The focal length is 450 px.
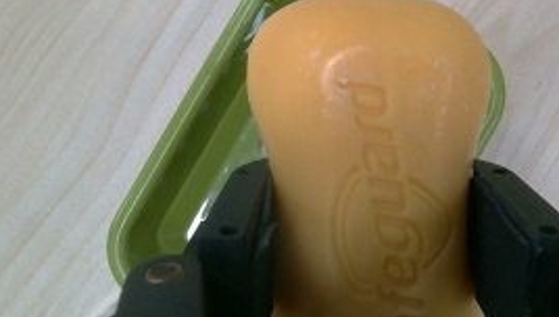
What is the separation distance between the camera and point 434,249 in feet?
0.261

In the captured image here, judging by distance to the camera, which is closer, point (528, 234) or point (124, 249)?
point (528, 234)

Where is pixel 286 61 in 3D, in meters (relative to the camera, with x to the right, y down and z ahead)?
(0.002, -0.017, 0.081)

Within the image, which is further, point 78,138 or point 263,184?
point 78,138

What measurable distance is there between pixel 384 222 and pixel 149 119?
0.126 meters

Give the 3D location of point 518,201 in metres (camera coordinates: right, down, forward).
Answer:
(0.043, 0.008, 0.077)

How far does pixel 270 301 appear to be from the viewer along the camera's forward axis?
85 mm

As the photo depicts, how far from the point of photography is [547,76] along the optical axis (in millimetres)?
173

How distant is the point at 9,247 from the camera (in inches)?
7.19

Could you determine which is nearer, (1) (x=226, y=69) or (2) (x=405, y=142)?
(2) (x=405, y=142)

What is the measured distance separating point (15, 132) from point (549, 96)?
21.0cm

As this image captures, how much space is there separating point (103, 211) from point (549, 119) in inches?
7.11

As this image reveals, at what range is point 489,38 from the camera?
174 mm

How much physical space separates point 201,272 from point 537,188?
6.15 inches

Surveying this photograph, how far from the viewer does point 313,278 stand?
0.082 meters

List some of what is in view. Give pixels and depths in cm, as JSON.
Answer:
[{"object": "green soap dish", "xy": [182, 165], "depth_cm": 15.7}, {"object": "orange soap bar", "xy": [372, 176], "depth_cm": 7.8}]

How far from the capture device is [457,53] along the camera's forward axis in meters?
0.079

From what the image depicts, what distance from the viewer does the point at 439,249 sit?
8.0cm
